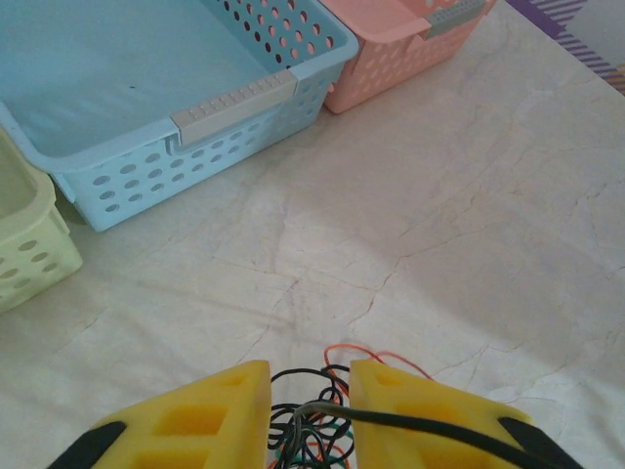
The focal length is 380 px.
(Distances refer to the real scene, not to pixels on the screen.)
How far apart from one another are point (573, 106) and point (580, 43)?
0.176 m

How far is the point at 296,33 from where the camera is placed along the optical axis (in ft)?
0.962

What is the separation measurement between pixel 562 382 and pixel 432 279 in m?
0.114

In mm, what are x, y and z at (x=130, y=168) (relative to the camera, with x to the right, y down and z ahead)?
(-96, -36, 207)

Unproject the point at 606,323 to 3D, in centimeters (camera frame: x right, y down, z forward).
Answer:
(23.7, 7.0, 30.0)

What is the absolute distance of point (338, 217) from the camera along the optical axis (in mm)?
290

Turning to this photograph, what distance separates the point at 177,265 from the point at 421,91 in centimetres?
28.6

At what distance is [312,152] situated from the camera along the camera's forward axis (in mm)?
312

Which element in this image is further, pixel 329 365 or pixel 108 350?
pixel 329 365

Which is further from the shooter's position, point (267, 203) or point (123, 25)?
point (123, 25)

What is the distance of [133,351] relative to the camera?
0.717ft

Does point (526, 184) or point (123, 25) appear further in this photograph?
point (526, 184)

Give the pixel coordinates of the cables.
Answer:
(311, 422)

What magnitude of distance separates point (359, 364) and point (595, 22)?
0.637 metres

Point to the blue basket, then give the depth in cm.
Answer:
(146, 176), 22.3 cm

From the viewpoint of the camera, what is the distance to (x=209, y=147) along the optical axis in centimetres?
24.1

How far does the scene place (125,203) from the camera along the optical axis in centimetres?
23.2

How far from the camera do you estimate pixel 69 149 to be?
263 mm

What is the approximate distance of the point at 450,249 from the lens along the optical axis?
0.981ft

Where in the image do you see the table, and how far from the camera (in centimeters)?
(469, 244), 30.5 centimeters
